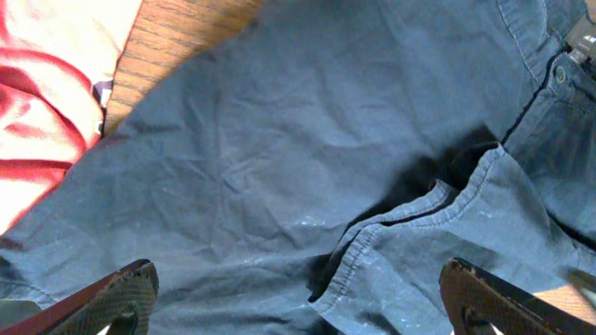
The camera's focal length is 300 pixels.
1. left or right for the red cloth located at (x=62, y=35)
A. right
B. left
B
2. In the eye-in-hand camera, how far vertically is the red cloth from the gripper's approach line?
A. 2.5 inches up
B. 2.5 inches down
A
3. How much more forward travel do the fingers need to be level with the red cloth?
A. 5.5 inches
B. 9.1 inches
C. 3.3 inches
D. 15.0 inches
A
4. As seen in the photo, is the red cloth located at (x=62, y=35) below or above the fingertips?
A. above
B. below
A
